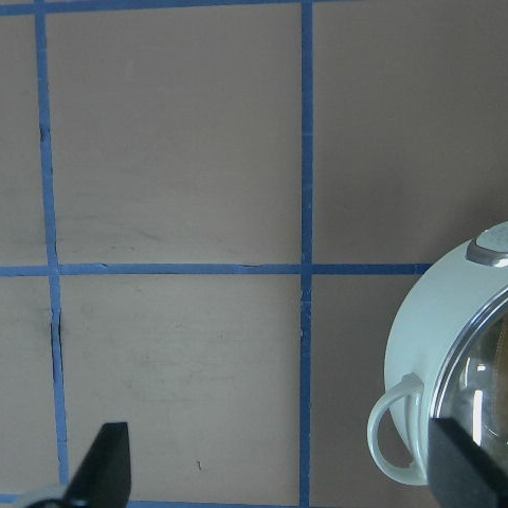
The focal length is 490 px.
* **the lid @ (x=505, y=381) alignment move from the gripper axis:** right: 0.21 m and down: 0.07 m
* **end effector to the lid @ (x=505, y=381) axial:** 0.23 m
